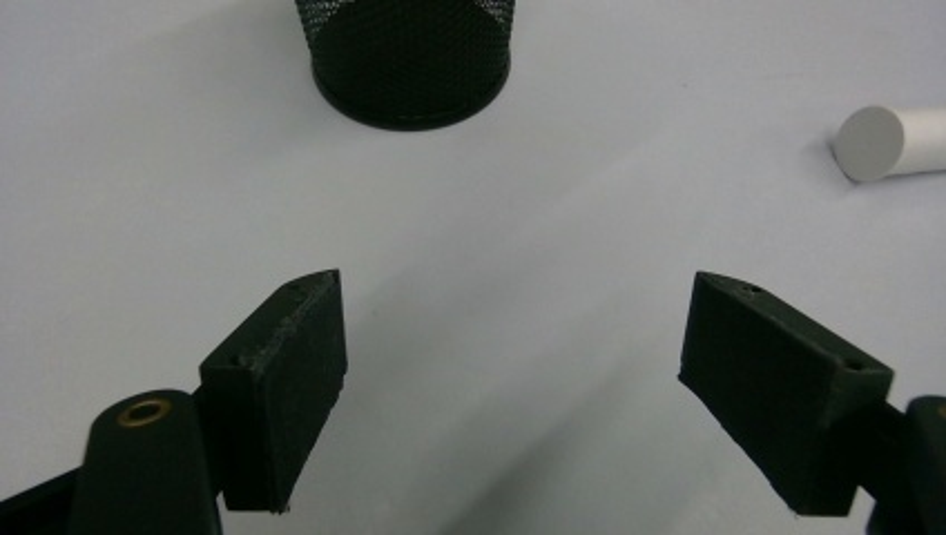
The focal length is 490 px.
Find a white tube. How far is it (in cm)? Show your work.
Location: (891, 139)
Edges: (890, 108), (890, 174)
Span in the image = 174 − 108 = 66 px
True span ≈ 2.3 cm
Distance = focal length × true span / span in the image = 490 × 2.3 / 66 = 17.1 cm
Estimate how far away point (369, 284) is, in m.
0.163
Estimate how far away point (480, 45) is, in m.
0.171
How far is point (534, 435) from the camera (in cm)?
14.2
